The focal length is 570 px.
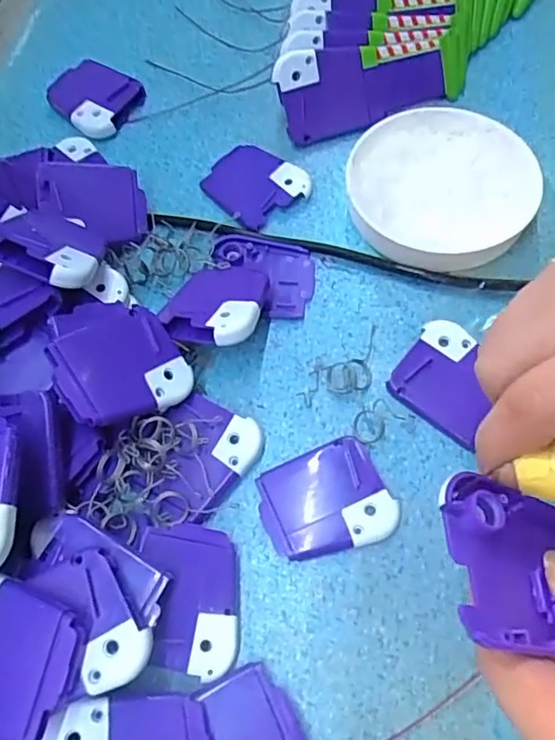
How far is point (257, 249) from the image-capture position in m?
0.342

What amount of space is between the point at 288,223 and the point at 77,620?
24.5 cm

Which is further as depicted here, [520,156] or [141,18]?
[141,18]

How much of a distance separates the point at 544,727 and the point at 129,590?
161mm

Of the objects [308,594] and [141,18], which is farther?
[141,18]

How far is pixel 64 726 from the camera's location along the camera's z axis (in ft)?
0.722

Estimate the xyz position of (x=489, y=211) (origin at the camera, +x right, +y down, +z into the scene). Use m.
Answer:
(0.118, -0.089, 0.319)

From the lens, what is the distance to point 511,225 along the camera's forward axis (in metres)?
0.309

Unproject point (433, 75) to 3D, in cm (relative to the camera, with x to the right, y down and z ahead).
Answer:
(10.1, -19.0, 36.8)

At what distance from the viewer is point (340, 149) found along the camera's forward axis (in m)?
0.371

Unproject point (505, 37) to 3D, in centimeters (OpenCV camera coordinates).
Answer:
(16.1, -23.5, 40.4)

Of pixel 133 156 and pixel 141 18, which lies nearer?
pixel 133 156

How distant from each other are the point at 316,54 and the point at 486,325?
0.632 feet

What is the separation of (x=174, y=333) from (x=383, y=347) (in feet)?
0.371

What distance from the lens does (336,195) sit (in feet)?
1.165

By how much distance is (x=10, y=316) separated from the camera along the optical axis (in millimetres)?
275

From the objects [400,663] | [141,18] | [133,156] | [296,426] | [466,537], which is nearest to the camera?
[466,537]

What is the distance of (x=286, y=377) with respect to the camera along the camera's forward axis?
0.314m

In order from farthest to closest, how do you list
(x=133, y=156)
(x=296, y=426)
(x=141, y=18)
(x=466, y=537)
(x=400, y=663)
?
(x=141, y=18) → (x=133, y=156) → (x=296, y=426) → (x=400, y=663) → (x=466, y=537)

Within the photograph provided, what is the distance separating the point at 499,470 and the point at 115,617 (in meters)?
0.156

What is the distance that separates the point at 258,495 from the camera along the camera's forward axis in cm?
28.7

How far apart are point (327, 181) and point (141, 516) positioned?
0.230 metres

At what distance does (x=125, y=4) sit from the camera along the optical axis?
44.4 centimetres
